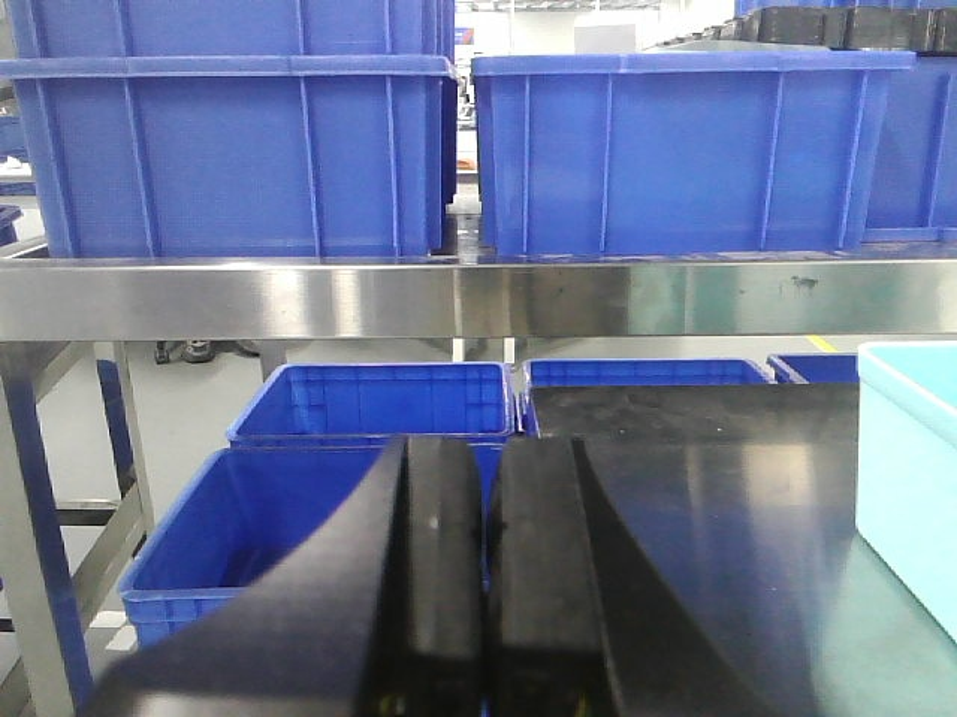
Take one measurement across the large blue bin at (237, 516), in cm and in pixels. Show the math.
True span ≈ 29.8 cm
Endpoints: (128, 616), (310, 451)
Apparent span = √((310 - 128)² + (616 - 451)²) = 246 px
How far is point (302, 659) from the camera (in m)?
0.06
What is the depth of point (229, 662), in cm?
6.2
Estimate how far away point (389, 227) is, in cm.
61.1
